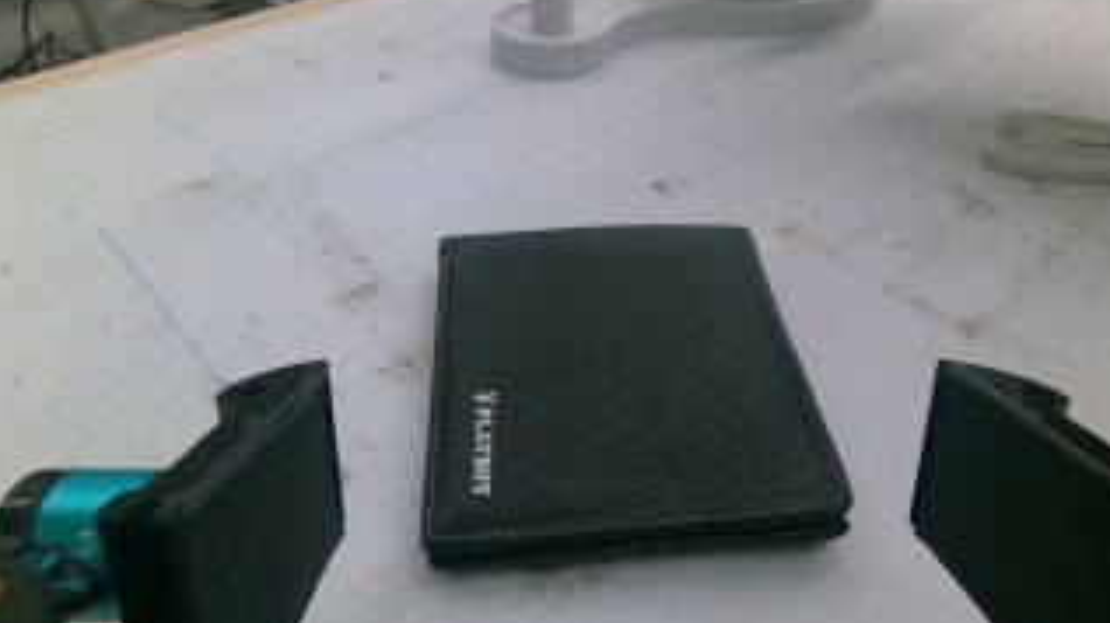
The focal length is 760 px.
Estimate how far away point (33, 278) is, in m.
0.255
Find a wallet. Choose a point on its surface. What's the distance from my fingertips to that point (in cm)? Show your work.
Where the fingertips would meet: at (625, 446), depth ~ 11.4 cm
Wallet: at (625, 386), depth ~ 19.9 cm
Forward = object depth - fingertip depth = 19.9 - 11.4 = 8.5 cm
Right of the fingertips ~ 0.7 cm
Down from the fingertips ~ -1.0 cm
Straight-line distance = sqrt(forward**2 + right**2 + down**2) = sqrt(8.5**2 + 0.7**2 + (-1.0)**2) = 8.6 cm
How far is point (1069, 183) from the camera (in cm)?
29.4
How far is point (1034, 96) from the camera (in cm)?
34.6
